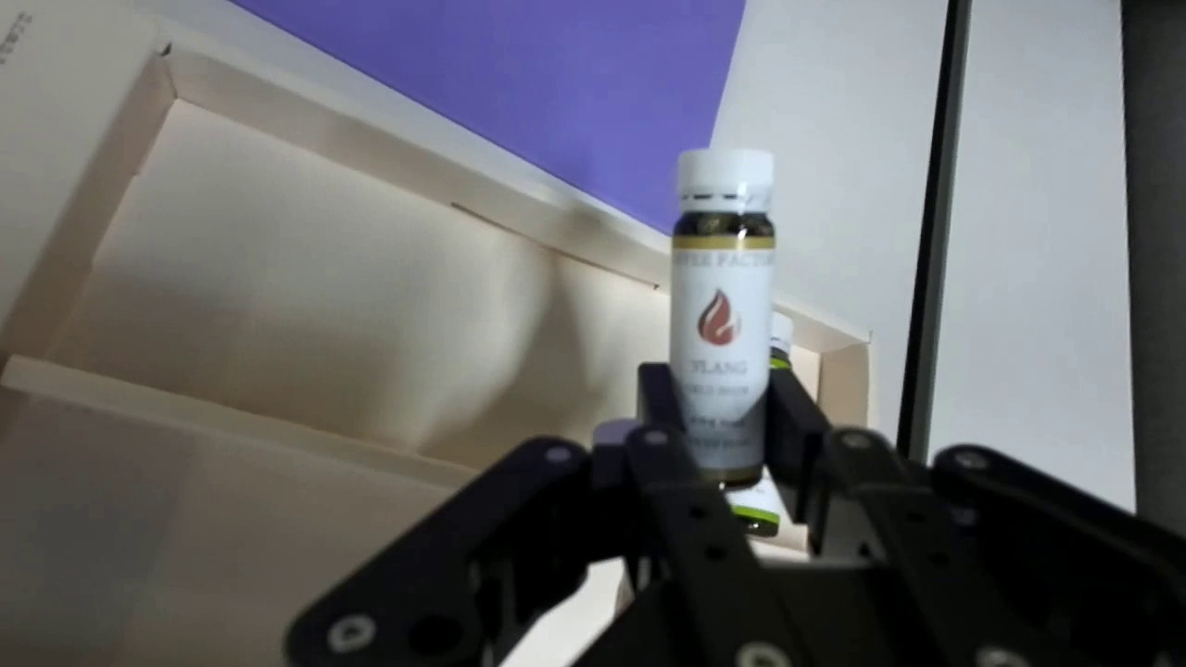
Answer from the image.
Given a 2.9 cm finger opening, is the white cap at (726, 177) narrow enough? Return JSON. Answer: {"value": true}
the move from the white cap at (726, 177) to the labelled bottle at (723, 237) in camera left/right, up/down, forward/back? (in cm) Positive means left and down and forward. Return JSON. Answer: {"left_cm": 0.1, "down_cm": 1.3, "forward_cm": 0.0}
